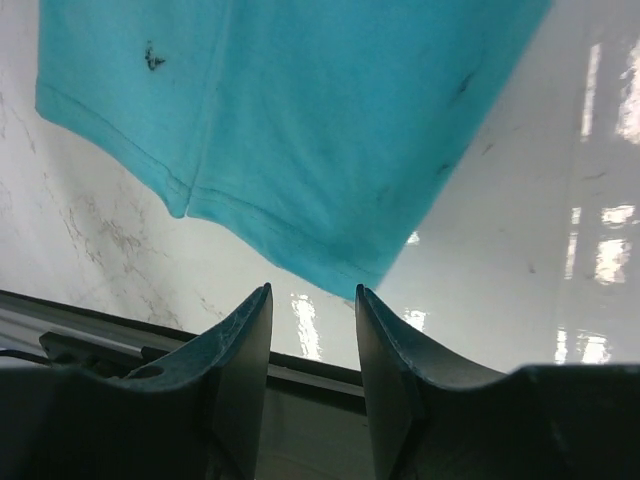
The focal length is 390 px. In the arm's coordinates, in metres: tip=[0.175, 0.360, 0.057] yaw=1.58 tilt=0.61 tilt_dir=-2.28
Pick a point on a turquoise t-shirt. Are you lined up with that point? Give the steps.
Turquoise t-shirt: at (307, 125)
Where the gripper would land if it went straight down: (354, 249)
Error right in the image ≈ -0.023 m
Error up in the image ≈ 0.054 m
Image right, in the arm's axes = (cos(yaw), sin(yaw)) = (cos(1.58), sin(1.58)) = (-0.009, 1.000)
Image up, in the arm's axes = (-sin(yaw), cos(yaw)) = (-1.000, -0.009)
Move = error right · image right + error up · image up = -0.023 · (-0.009, 1.000) + 0.054 · (-1.000, -0.009) = (-0.054, -0.023) m
New position = tip + move = (0.175, 0.360) + (-0.054, -0.023) = (0.121, 0.337) m
Distance to move = √((-0.054)² + (-0.023)²) = 0.059 m
Lined up (within 0.02 m)? 0.059 ≥ 0.02, so no
